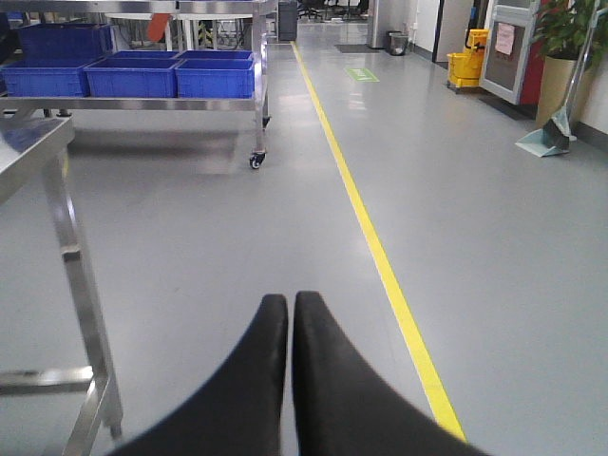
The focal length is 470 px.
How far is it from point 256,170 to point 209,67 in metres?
0.70

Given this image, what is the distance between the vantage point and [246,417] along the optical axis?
6.6cm

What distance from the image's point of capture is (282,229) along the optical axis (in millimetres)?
2038

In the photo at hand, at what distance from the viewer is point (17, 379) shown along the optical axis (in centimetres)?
105.5

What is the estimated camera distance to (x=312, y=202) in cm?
227.5

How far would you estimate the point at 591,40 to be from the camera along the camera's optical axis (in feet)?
9.13

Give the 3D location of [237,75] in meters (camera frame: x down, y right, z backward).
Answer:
(-0.712, -0.299, -2.525)

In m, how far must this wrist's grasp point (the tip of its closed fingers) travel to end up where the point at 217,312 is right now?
1.48

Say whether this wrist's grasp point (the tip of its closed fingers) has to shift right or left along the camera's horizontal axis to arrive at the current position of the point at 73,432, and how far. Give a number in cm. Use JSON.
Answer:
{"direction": "left", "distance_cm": 43.6}

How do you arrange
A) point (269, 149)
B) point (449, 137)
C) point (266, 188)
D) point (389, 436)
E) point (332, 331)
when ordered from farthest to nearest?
point (449, 137) > point (269, 149) > point (266, 188) > point (332, 331) > point (389, 436)

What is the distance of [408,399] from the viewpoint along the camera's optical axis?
4.074ft

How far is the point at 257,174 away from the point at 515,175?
1.43 m

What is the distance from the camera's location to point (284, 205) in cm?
225.0

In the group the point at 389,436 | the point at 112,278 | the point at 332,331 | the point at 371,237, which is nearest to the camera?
the point at 389,436

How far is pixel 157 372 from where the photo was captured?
1.31 metres

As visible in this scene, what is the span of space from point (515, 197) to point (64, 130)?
7.091 feet

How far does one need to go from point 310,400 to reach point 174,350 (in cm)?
141.1

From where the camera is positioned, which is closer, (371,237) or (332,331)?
(332,331)

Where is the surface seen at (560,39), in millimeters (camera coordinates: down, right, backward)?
(-1054, 1667, -2954)

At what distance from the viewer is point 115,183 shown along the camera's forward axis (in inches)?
96.47

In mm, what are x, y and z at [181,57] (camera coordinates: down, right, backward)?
(-940, -697, -2940)

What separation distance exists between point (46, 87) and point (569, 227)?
8.810 ft

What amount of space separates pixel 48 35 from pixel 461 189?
247.0 cm

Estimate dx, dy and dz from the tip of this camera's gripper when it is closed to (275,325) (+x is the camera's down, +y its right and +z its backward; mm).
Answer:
(-6, -4, 23)

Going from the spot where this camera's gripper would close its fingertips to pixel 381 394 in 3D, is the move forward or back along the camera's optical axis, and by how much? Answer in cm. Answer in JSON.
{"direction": "back", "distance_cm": 4.6}

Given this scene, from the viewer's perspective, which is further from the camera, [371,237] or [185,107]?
[185,107]

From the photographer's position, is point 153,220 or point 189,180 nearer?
point 153,220
